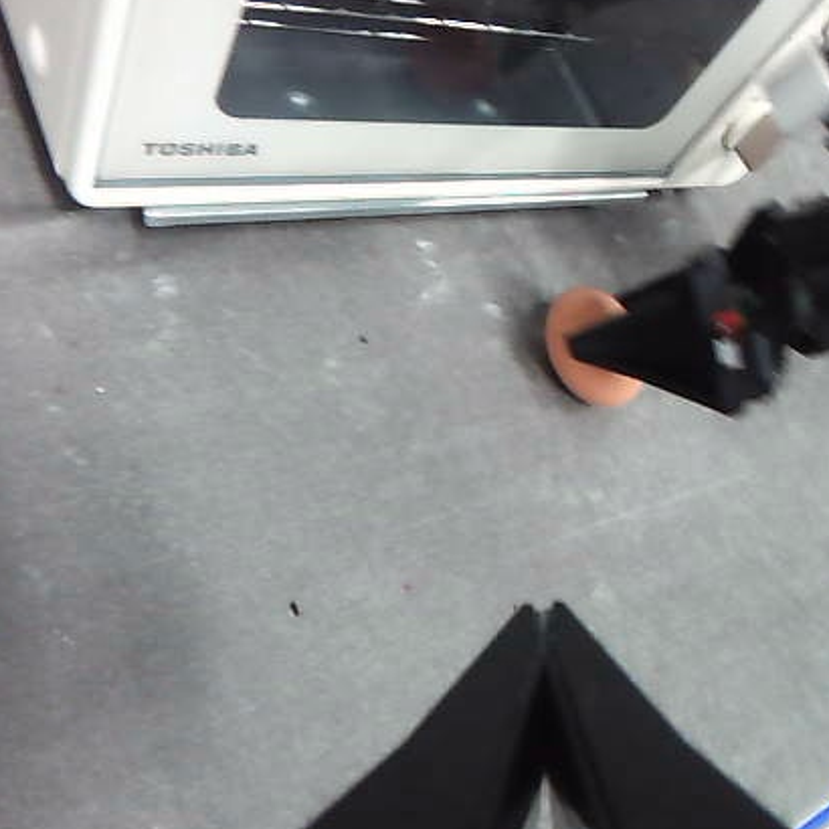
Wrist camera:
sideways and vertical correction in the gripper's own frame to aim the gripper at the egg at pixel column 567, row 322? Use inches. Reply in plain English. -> The alignment correction needed for the egg at pixel column 567, row 322 in gripper coordinates is 0.4 in to the right and 1.6 in down.
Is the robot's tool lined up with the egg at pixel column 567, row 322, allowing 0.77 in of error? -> No
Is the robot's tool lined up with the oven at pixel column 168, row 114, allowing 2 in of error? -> No
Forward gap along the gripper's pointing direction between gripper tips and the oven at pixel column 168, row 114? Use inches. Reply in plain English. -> Along the tool axis, the oven at pixel column 168, row 114 sits beyond the tool tip by 8.4 in.
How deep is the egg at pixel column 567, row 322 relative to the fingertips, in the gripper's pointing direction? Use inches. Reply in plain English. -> In the pointing direction, the distance still to close between the jaws and the egg at pixel column 567, row 322 is 12.0 in.
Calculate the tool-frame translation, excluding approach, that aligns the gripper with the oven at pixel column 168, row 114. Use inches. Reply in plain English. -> Aligning the claw with the oven at pixel column 168, row 114 in the end effector's frame takes 4.9 in to the left and 2.2 in up.
